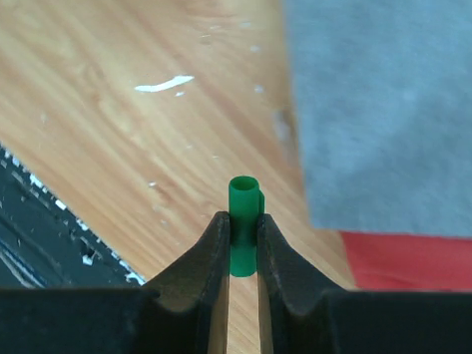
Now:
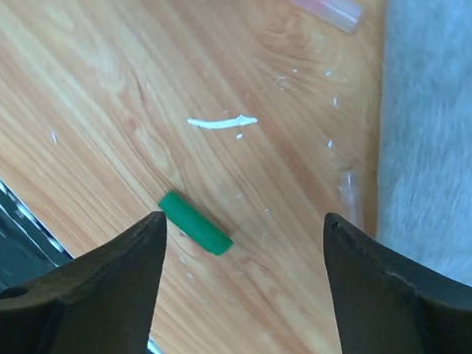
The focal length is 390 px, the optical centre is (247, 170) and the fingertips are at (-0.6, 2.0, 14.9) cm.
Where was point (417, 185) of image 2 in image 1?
[319, 112]
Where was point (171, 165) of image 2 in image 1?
[131, 127]
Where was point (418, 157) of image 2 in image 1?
[315, 84]
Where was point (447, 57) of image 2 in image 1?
out of view
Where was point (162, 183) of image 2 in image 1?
[126, 144]
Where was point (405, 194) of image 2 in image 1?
[313, 123]
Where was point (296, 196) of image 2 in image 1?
[237, 141]
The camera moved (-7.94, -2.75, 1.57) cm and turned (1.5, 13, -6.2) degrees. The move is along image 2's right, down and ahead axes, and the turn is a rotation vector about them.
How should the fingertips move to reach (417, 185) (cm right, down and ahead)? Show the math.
Same point in image 1: (319, 112)
Lens distortion: small
Without the rotation = (319, 112) rotated by (-1.5, -13, 6.2) degrees = (235, 127)
Parallax in x = 235 − 417 = -182 px
Pixels from centre = 235 − 247 = -12 px
Depth = (focal length × move right − pixels from centre × move ahead) / parallax = (390 × (-7.94) − (-12) × 1.57) / (-182) = (-3096.6 − (-18.84)) / (-182) = -3077.76 / (-182) = 16.9 cm
Right of the camera = (x − centre x) × depth / focal length = (417 − 247) × 16.9 / 390 = 7.4 cm
Down from the camera = (y − centre y) × depth / focal length = (185 − 170) × 16.9 / 390 = 0.6 cm
From the fingertips = (right, down, depth) − fingertips = (7.4, 0.6, 16.9) − (-0.6, 2.0, 14.9) = (8.0, -1.4, 2.0) cm
Between the fingers? no
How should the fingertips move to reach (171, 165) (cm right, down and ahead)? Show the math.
Same point in image 1: (131, 127)
Lens distortion: small
Without the rotation = (131, 127) rotated by (-1.5, -13, 6.2) degrees = (32, 115)
Parallax in x = 32 − 171 = -139 px
Pixels from centre = 32 − 247 = -215 px
Depth = (focal length × move right − pixels from centre × move ahead) / parallax = (390 × (-7.94) − (-215) × 1.57) / (-139) = (-3096.6 − (-337.55)) / (-139) = -2759.05 / (-139) = 19.8 cm
Right of the camera = (x − centre x) × depth / focal length = (171 − 247) × 19.8 / 390 = -3.9 cm
Down from the camera = (y − centre y) × depth / focal length = (165 − 170) × 19.8 / 390 = -0.3 cm
From the fingertips = (right, down, depth) − fingertips = (-3.9, -0.3, 19.8) − (-0.6, 2.0, 14.9) = (-3.3, -2.3, 4.9) cm
Between the fingers? no
